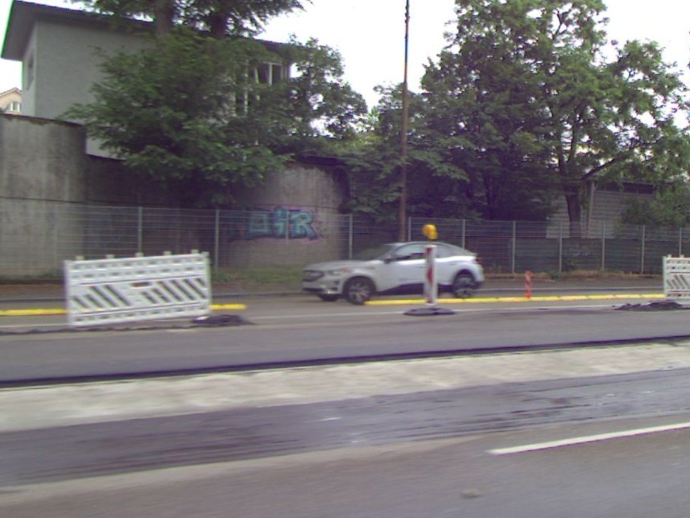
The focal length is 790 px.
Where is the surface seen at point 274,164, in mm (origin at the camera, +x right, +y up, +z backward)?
(-2521, 3324, -28806)

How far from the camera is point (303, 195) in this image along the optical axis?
29.1 meters

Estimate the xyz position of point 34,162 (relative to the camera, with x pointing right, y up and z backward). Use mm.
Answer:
(-9706, 2933, -25603)

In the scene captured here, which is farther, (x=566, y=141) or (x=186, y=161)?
(x=566, y=141)

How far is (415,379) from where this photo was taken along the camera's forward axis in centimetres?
834

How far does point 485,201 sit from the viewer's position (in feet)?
110

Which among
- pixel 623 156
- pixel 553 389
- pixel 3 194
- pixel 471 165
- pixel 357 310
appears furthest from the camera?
pixel 623 156

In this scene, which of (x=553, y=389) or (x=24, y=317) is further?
(x=24, y=317)

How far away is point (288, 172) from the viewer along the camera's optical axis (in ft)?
95.0

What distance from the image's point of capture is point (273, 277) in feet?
44.7

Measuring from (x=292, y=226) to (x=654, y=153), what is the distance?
16.0 meters

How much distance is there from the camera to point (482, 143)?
114 feet

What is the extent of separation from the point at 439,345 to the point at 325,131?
21.6m

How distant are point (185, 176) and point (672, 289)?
16411mm

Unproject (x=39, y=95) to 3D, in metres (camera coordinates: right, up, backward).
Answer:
(-12.70, 6.60, -33.93)

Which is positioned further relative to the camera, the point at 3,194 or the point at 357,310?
the point at 3,194

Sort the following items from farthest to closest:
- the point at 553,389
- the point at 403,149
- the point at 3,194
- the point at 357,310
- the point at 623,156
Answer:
the point at 623,156 → the point at 403,149 → the point at 3,194 → the point at 357,310 → the point at 553,389

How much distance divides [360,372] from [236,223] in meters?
21.1

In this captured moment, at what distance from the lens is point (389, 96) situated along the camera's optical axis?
30.2 m

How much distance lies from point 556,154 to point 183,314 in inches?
933

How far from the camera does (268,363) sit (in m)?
8.89

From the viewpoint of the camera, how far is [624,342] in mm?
11033

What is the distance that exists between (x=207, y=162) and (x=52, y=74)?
12520 mm
